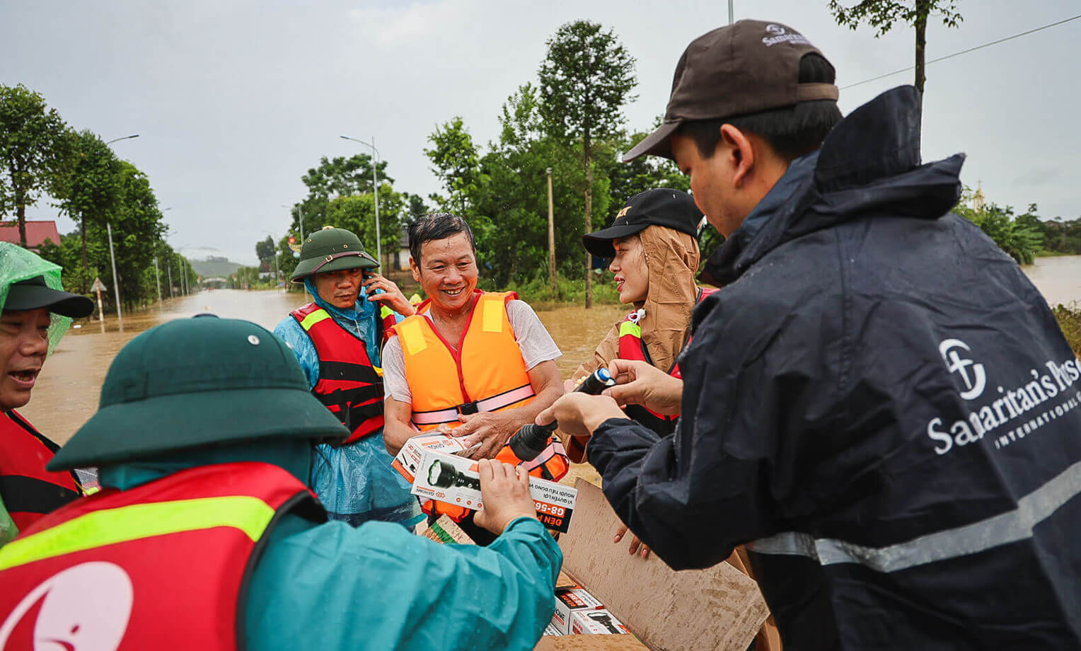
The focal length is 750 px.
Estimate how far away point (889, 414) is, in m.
0.70
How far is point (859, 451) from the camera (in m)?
0.72
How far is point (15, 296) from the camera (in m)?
1.26
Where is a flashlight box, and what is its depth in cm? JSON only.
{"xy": [467, 488], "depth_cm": 114.7}
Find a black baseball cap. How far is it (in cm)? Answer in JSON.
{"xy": [735, 79], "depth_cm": 85.2}
